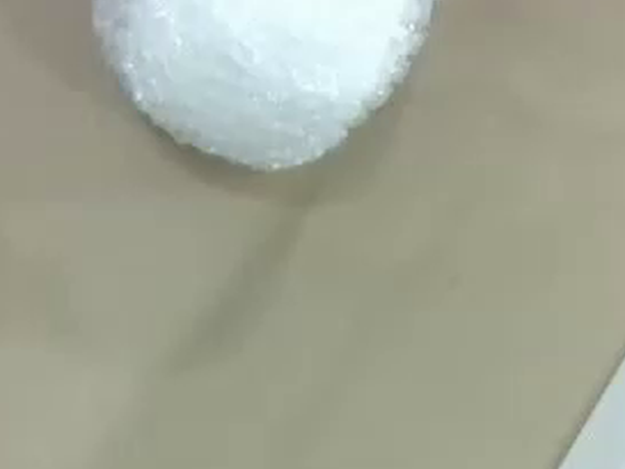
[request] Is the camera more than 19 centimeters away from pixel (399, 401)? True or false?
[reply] True
